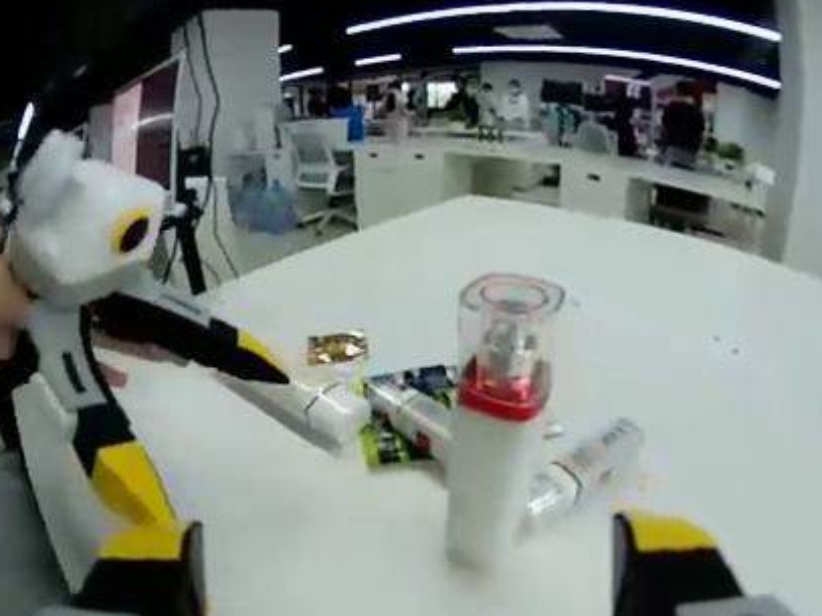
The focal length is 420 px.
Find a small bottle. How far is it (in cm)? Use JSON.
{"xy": [507, 310], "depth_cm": 15.6}
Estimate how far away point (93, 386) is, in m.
0.16
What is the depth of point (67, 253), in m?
0.14
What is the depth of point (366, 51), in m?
4.87
